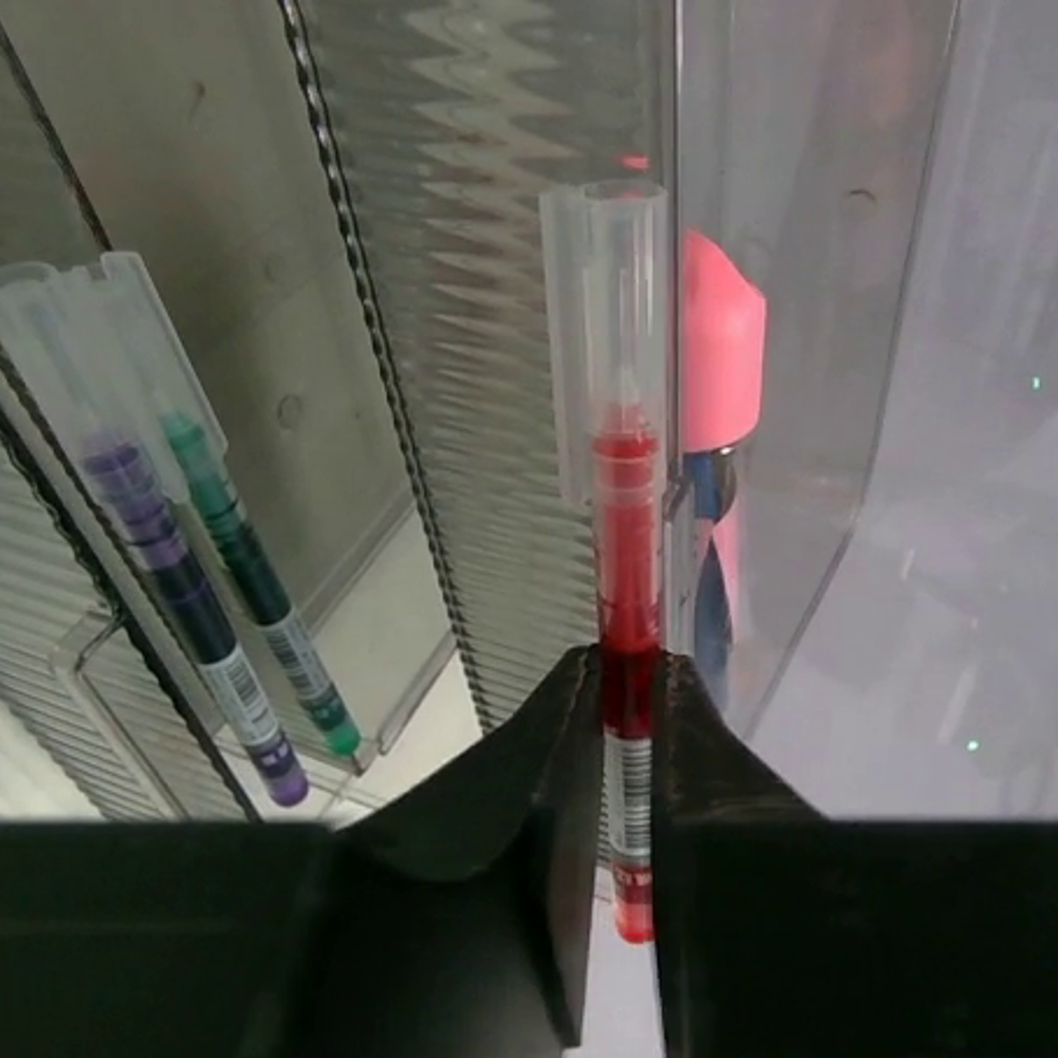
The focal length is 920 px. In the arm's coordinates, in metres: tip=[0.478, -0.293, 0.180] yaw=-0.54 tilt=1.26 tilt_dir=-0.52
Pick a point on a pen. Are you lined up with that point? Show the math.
Pen: at (175, 408)
Going straight down, the gripper lands at: (164, 543)
Offset right in the picture ≈ 0.018 m
Offset up in the picture ≈ 0.017 m
Picture right, in the arm's axes = (cos(yaw), sin(yaw)) = (cos(-0.54), sin(-0.54)) = (0.858, -0.514)
Picture up, in the arm's axes = (-sin(yaw), cos(yaw)) = (0.514, 0.858)
Move = offset right × picture right + offset up × picture up = 0.018 × (0.858, -0.514) + 0.017 × (0.514, 0.858) = (0.024, 0.005) m
Goal = tip + move = (0.478, -0.293) + (0.024, 0.005) = (0.502, -0.288) m
Distance to move = √(0.024² + 0.005²) = 0.025 m
Lined up (within 0.02 m)? 0.025 ≥ 0.02, so no
